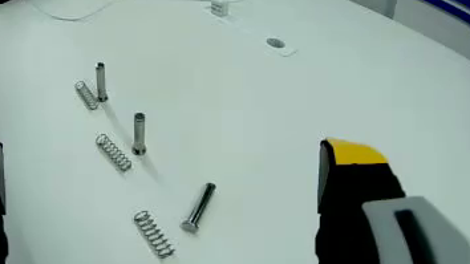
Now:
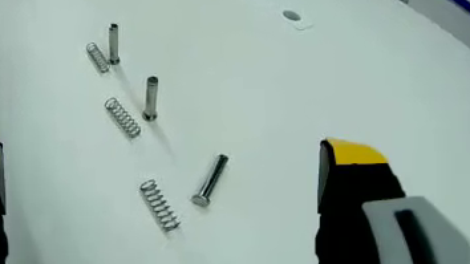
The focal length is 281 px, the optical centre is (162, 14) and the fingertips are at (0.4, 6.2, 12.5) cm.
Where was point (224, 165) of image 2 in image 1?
[212, 192]
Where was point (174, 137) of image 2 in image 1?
[163, 168]
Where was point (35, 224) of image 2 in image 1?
[34, 255]
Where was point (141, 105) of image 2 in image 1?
[130, 140]
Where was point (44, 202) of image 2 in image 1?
[42, 233]
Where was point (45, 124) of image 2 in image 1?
[39, 160]
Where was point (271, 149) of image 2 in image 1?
[258, 174]
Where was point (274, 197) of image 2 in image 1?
[262, 218]
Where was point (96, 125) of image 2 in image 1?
[88, 160]
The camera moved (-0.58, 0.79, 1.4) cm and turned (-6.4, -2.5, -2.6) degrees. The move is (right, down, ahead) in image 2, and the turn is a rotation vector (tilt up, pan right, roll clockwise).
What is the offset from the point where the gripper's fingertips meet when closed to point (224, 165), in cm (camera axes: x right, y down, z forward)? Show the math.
Same point in image 1: (212, 192)
Lens distortion: too large to triangulate
Depth by eye ≈ 24.4 cm
Right of the camera ≈ 6.1 cm
Down from the camera ≈ 14.9 cm
From the fingertips = (right, down, depth) − fingertips = (6.1, 14.9, 24.4) − (0.4, 6.2, 12.5) = (5.7, 8.7, 11.9) cm
Between the fingers? no
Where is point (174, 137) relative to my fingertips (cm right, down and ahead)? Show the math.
Same point in image 1: (163, 168)
Lens distortion: too large to triangulate
Depth by eye ≈ 27.7 cm
Right of the camera ≈ 1.2 cm
Down from the camera ≈ 13.0 cm
From the fingertips = (right, down, depth) − fingertips = (1.2, 13.0, 27.7) − (0.4, 6.2, 12.5) = (0.8, 6.8, 15.2) cm
Between the fingers? no
